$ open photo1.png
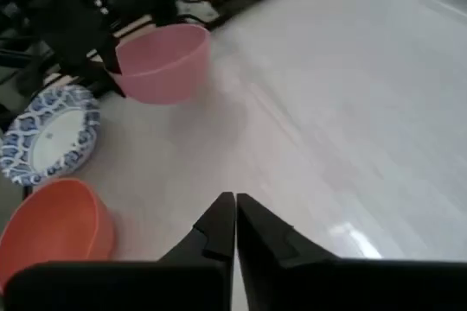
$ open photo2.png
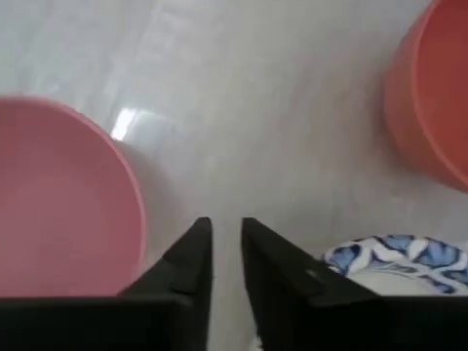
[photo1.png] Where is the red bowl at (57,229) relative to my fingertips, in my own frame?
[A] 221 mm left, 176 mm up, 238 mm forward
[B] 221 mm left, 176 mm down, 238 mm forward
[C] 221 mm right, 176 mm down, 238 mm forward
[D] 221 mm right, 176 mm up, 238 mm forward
[B]
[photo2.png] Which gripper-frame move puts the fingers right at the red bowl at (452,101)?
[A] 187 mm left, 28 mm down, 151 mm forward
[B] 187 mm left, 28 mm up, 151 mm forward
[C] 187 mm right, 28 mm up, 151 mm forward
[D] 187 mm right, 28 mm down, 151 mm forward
[C]
